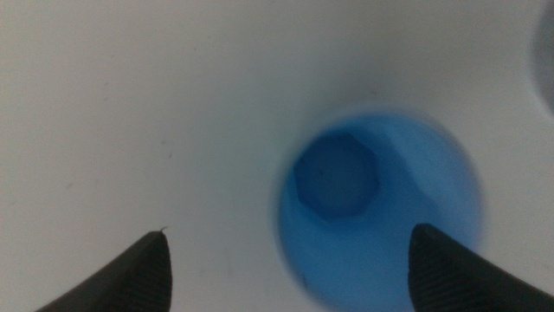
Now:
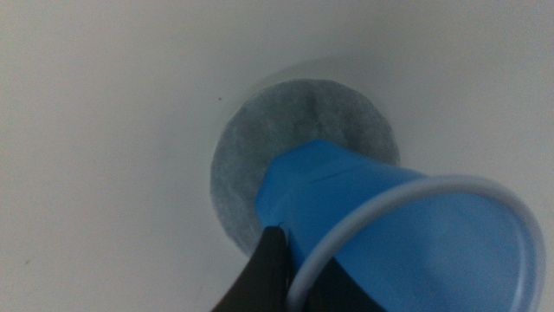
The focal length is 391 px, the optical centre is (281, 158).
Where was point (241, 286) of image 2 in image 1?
on the gripper
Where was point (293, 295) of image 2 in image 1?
on the gripper
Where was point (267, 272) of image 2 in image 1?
on the gripper
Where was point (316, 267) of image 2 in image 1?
on the gripper
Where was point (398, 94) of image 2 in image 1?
out of view
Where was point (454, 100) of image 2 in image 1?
out of view
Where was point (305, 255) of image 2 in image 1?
on the gripper
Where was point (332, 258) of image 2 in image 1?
on the gripper
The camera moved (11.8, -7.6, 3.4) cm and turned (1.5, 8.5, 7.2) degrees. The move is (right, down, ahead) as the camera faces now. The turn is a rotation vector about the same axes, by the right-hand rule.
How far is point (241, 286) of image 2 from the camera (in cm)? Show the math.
Same point in image 1: it moves with the camera, so can't triangulate
Estimated depth: about 8.3 cm
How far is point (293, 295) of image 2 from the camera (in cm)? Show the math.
Same point in image 1: it moves with the camera, so can't triangulate
Estimated depth: about 8.8 cm
